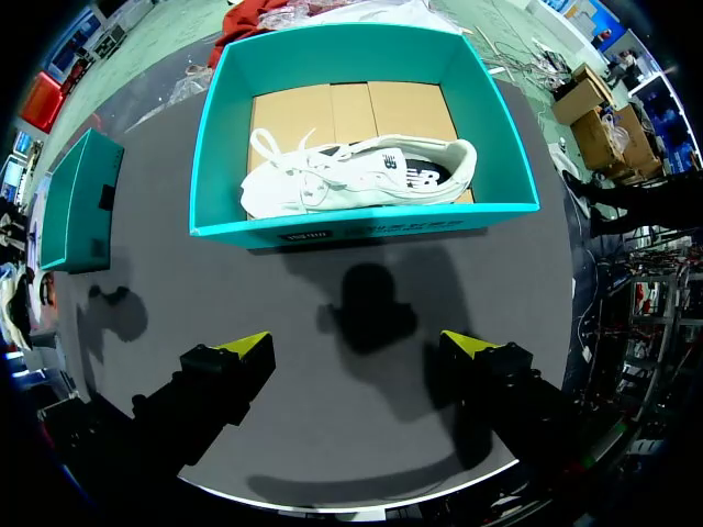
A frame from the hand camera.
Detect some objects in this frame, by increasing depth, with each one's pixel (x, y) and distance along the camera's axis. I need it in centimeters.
1. white sneaker: [387, 169]; 23.4 cm
2. teal shoe box: [503, 184]; 25.1 cm
3. brown cardboard box: [347, 112]; 33.5 cm

